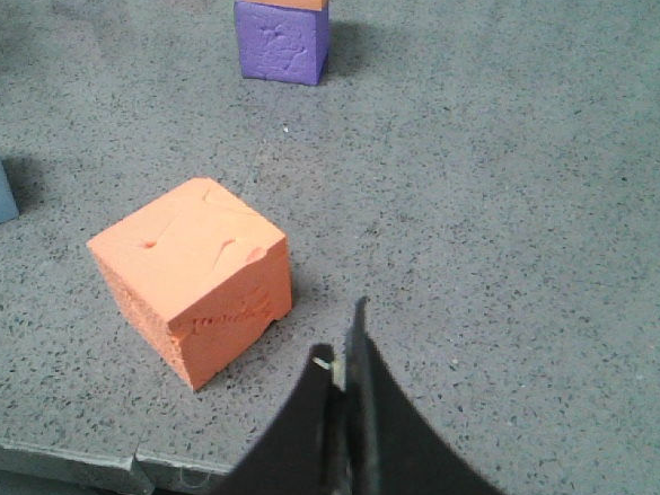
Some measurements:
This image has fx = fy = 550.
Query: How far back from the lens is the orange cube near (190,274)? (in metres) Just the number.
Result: 0.230
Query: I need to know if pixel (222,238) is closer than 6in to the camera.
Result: nope
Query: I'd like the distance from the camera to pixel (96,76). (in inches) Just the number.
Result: 16.9
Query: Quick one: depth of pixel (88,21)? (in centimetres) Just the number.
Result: 48.2
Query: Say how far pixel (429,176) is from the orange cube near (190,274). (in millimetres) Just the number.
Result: 185
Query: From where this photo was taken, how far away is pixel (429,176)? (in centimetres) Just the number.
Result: 35.8
